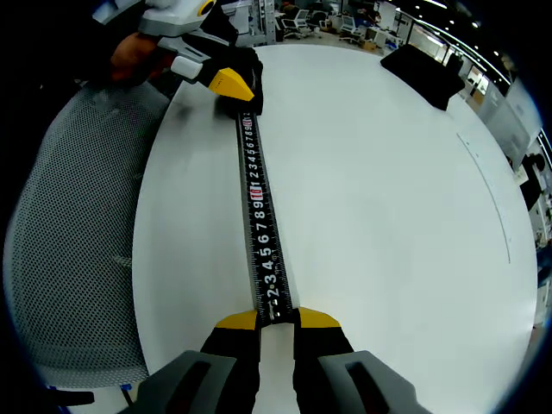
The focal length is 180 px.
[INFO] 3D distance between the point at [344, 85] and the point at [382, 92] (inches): 2.7
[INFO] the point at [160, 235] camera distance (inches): 5.8
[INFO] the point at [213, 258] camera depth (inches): 5.4
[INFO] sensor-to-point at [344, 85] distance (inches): 8.5
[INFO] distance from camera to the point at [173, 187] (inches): 6.4
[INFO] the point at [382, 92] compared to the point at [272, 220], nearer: point at [272, 220]
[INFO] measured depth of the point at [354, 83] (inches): 8.6
